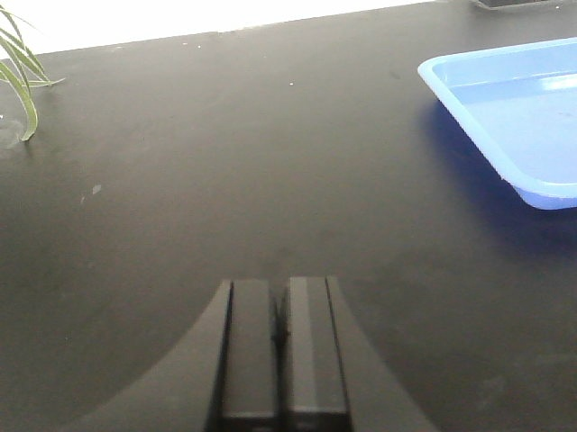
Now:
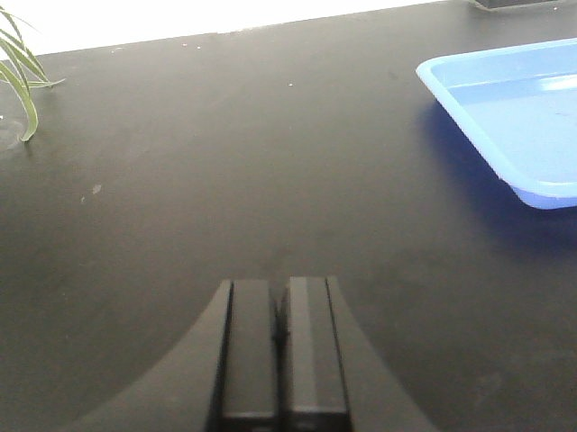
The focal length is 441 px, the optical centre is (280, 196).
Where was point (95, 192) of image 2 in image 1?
[94, 192]
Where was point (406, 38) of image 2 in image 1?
[407, 37]
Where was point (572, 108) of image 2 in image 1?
[574, 108]
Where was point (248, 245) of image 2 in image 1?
[248, 245]
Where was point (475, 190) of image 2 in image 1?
[477, 190]
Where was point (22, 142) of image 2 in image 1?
[22, 142]
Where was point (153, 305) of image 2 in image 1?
[153, 306]
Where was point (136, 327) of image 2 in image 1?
[135, 328]
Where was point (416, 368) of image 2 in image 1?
[419, 370]
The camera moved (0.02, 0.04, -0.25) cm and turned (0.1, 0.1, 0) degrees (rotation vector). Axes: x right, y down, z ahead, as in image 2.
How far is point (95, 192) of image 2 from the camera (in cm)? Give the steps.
In image 1: (94, 192)
Lens distortion: small
Without the rotation = (94, 192) rotated by (-0.1, -0.1, 0) degrees = (93, 193)
Disparity in x = 93 − 95 = -2 px, too small to triangulate
Estimated depth ≈ 41.2 cm
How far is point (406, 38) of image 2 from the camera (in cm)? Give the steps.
In image 1: (407, 37)
Lens distortion: small
Without the rotation = (407, 37) rotated by (-0.1, -0.1, 0) degrees = (406, 38)
Disparity in x = 406 − 406 = 0 px, too small to triangulate
Estimated depth ≈ 63.9 cm
